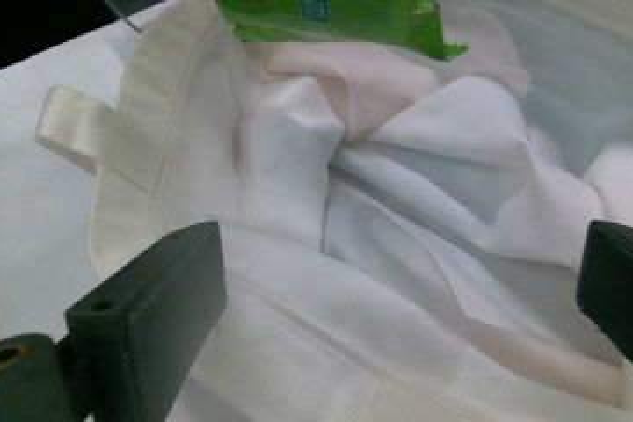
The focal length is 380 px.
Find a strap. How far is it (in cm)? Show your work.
Pixel: (85, 130)
Opposite edges: (85, 170), (115, 111)
Apparent size = sqrt((115 - 85)**2 + (170 - 111)**2) = 66 px
Actual size ~ 2.9 cm
Distance = focal length * actual size / apparent size = 380 * 2.9 / 66 = 16.7 cm
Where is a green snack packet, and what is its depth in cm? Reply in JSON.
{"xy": [398, 21], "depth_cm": 12.2}
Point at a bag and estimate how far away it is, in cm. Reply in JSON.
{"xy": [403, 176], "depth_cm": 21.7}
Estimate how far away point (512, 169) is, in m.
0.17
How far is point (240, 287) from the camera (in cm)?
11.7
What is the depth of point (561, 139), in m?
0.20
